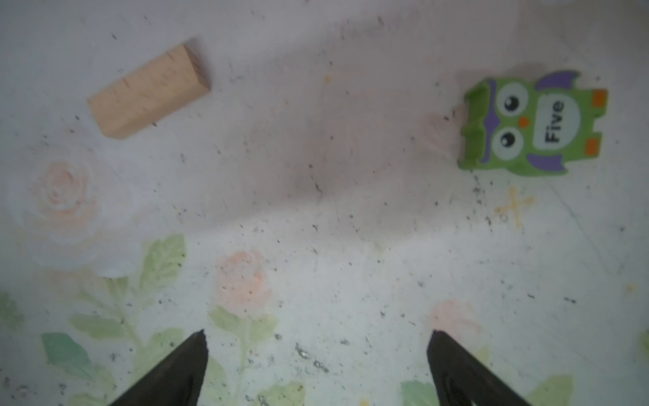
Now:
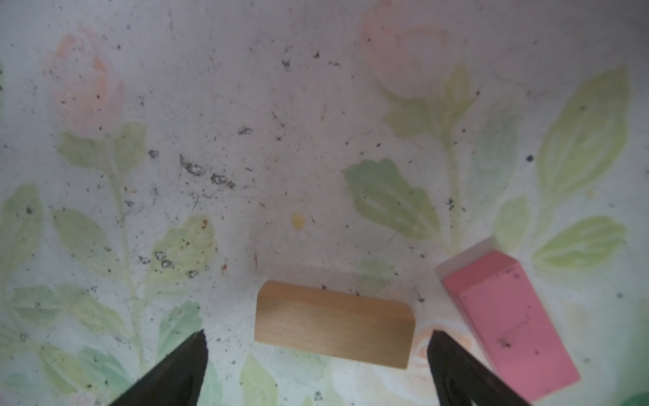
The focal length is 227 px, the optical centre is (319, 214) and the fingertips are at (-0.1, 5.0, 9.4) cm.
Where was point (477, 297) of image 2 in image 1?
out of view
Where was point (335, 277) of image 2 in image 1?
out of view
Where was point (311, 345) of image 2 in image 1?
out of view
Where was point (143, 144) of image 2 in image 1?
[273, 329]
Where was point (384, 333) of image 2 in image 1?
out of view
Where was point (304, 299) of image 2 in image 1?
out of view
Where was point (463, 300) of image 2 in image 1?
out of view
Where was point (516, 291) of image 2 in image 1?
out of view
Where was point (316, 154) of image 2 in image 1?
[387, 368]
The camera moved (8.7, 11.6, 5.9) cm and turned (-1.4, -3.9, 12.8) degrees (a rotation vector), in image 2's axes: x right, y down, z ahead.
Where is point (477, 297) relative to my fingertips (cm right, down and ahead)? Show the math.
In image 1: out of view, so can't triangulate
Depth ≈ 9.9 cm
Right of the camera ≈ 6.9 cm
Down from the camera ≈ 3.4 cm
Offset = (right, down, depth) - fingertips = (6.9, 3.4, 9.9) - (-0.1, 5.0, 9.4) = (7.0, -1.6, 0.5) cm
Between the fingers? no
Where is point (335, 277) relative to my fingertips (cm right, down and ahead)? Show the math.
In image 1: out of view, so can't triangulate
Depth ≈ 11.9 cm
Right of the camera ≈ 0.9 cm
Down from the camera ≈ 3.1 cm
Offset = (right, down, depth) - fingertips = (0.9, 3.1, 11.9) - (-0.1, 5.0, 9.4) = (1.0, -1.9, 2.5) cm
Between the fingers? no
